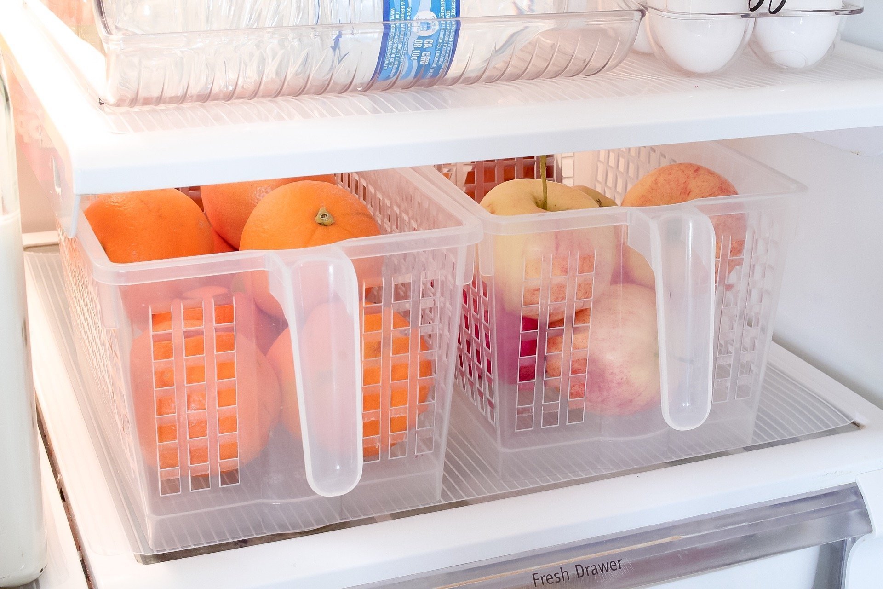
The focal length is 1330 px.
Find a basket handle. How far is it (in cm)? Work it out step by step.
Position in the image: (325, 363)
Edge pixels: (312, 253), (337, 495)
Apparent size = √((337 - 312)² + (495 - 253)²) = 243 px
Actual size ≈ 12.2 cm
Distance = focal length × actual size / apparent size = 1330 × 12.2 / 243 = 66.8 cm
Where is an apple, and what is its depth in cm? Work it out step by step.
Position in the image: (548, 247)
Edge pixels: (517, 180), (575, 307)
Apparent size = √((575 - 517)² + (307 - 180)²) = 140 px
Actual size ≈ 7.8 cm
Distance = focal length × actual size / apparent size = 1330 × 7.8 / 140 = 74.1 cm
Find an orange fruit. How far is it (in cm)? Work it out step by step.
Position in the image: (198, 397)
Edge pixels: (164, 313), (233, 468)
Apparent size = √((233 - 164)² + (468 - 313)²) = 170 px
Actual size ≈ 8.9 cm
Distance = focal length × actual size / apparent size = 1330 × 8.9 / 170 = 69.6 cm
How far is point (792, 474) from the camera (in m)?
0.77
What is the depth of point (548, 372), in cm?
76.6
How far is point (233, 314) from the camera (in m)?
0.68
